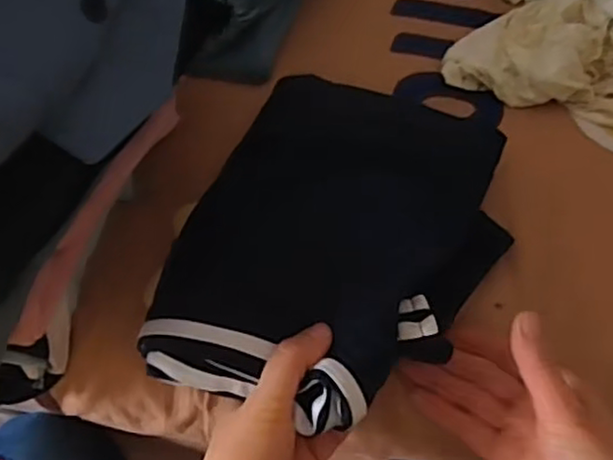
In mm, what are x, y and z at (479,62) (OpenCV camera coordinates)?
(137, -135, 540)

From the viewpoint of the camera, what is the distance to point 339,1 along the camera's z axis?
59.5 cm

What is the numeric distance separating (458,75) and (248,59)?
0.171 meters

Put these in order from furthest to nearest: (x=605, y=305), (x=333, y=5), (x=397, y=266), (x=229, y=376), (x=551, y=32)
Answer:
1. (x=333, y=5)
2. (x=551, y=32)
3. (x=605, y=305)
4. (x=397, y=266)
5. (x=229, y=376)

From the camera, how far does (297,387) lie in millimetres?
361

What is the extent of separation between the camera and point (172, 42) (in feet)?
1.188

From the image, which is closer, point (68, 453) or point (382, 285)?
point (382, 285)

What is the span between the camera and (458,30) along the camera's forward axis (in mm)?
577

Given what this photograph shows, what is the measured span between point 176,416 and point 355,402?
0.152 m

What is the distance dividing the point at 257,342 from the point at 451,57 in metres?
0.297

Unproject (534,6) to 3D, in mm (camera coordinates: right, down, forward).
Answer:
(184, -183, 552)

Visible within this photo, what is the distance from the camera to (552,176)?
505mm

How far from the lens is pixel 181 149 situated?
20.23 inches

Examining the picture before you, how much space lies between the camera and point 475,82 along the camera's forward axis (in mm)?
540

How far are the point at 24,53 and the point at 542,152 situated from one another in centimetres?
37.8

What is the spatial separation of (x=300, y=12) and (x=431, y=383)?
0.336m

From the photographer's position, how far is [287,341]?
36.9 cm

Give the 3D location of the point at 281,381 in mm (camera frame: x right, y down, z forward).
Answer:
(-14, 79, 356)

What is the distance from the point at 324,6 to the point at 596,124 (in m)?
0.245

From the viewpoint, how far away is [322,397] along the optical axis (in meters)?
0.360

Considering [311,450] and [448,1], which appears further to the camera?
[448,1]

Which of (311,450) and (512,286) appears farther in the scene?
(512,286)

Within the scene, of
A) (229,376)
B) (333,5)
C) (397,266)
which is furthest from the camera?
(333,5)
